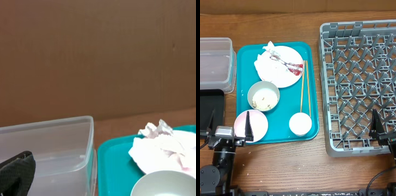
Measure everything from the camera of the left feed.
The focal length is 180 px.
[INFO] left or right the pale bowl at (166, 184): Right.
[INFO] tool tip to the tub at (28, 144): 412 millimetres.
